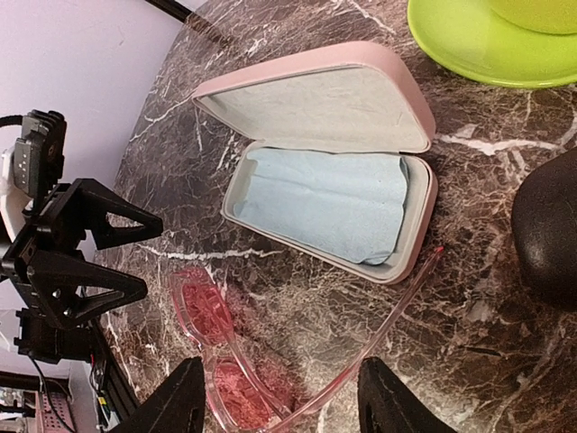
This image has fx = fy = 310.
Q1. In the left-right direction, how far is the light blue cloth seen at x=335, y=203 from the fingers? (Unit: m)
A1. 0.034 metres to the right

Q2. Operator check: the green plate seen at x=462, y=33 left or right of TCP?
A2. Right

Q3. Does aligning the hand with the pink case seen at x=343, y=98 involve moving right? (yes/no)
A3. Yes

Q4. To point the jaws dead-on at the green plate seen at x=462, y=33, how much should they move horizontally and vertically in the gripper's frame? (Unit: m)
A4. 0.115 metres to the right; 0.128 metres up

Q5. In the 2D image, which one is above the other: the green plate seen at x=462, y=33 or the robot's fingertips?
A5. The green plate seen at x=462, y=33

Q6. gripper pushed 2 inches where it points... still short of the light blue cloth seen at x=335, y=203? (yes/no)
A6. Yes

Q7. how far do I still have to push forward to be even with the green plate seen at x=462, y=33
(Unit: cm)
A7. 12.4 centimetres

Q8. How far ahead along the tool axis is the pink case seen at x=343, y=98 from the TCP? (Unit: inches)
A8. 4.1 inches

